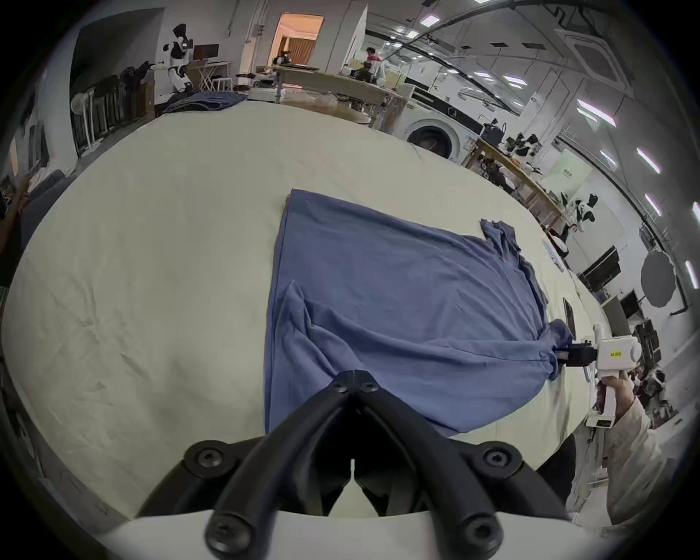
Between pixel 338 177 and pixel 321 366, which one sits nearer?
pixel 321 366

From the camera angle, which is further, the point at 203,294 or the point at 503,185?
the point at 503,185

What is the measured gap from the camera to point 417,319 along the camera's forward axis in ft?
0.846

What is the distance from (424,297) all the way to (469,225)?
32.4cm

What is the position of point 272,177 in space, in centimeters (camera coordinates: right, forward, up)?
(-13.5, 31.7, 18.0)

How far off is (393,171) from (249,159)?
0.361 meters

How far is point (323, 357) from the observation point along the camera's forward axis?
188 mm

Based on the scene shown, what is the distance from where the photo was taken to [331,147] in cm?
47.0

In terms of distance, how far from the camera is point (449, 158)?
50.94 inches

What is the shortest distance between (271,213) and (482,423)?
0.409 metres

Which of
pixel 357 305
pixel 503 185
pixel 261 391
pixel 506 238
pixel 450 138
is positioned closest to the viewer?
pixel 261 391

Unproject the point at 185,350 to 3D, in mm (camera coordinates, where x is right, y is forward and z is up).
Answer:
(-154, 147, -65)

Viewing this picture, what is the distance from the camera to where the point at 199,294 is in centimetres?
17.9

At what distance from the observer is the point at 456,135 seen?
1.117 meters

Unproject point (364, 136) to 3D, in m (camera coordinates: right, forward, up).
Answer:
(0.049, 0.626, 0.515)

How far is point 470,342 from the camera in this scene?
10.14 inches

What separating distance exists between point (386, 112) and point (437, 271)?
5.070 feet

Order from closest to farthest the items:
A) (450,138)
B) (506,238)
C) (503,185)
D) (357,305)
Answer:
(357,305) < (506,238) < (450,138) < (503,185)

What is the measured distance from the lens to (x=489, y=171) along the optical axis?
11.123 ft

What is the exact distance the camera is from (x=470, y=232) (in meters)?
0.450

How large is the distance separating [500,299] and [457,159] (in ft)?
4.763

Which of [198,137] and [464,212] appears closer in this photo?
[198,137]

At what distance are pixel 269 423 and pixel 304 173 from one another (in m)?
0.389
